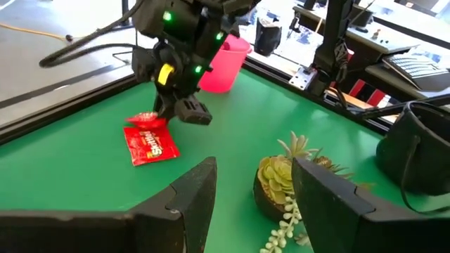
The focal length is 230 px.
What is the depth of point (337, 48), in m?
0.552
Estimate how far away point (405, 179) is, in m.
0.449
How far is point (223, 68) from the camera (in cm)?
51.9
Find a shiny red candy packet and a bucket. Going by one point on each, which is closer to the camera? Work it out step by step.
Shiny red candy packet: at (145, 120), depth ≈ 38.6 cm
Bucket: at (216, 81), depth ≈ 54.3 cm
Compare the depths: 38.6 < 54.3
Closer: shiny red candy packet
